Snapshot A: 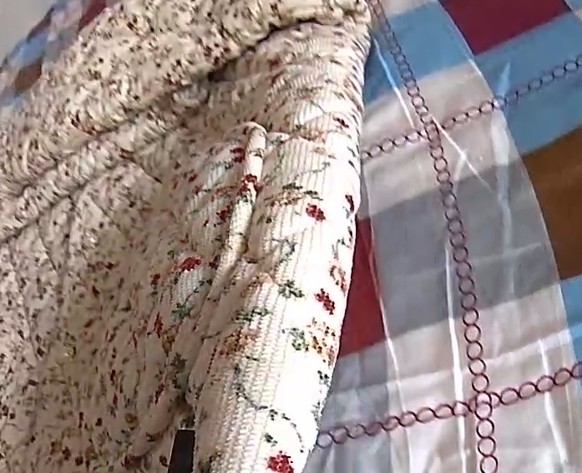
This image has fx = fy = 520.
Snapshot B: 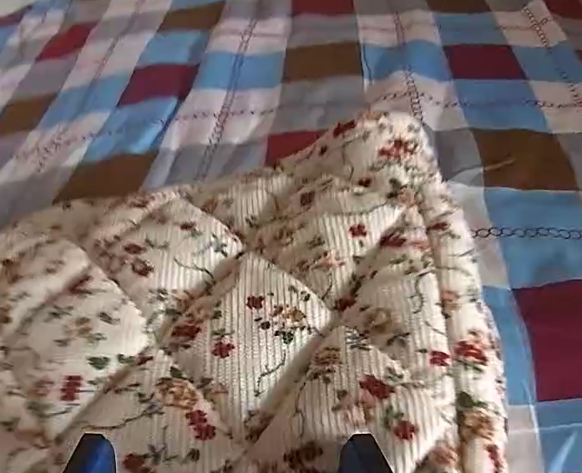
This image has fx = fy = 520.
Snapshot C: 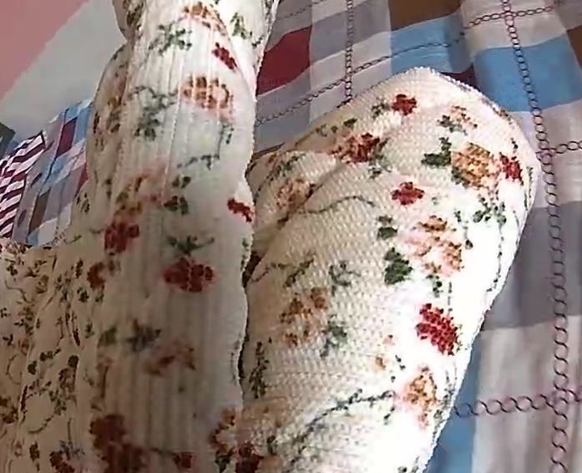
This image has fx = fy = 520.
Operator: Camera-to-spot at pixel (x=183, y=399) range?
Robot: Approx. 2.5 inches.
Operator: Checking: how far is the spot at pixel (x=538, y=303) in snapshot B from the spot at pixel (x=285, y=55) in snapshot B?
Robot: Approx. 12.9 inches.
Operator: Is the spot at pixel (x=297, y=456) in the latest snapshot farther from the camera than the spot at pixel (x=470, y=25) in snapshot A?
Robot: Nope.
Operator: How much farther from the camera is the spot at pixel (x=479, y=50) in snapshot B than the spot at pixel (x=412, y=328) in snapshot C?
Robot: 15.0 inches.
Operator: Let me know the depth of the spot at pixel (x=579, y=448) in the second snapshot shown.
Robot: Approx. 7.6 inches.
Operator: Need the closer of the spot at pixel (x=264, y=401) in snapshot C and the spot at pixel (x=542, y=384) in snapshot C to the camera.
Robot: The spot at pixel (x=264, y=401) in snapshot C.
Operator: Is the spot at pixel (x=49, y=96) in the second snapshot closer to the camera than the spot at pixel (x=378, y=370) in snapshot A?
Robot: Nope.
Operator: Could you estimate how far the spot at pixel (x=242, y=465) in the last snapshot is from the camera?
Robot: Approx. 2.6 inches.
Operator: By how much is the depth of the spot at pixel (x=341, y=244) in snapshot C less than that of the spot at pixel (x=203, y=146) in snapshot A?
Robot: 9.6 inches.
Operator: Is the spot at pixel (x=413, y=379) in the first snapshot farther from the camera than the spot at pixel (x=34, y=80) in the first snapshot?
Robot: Nope.
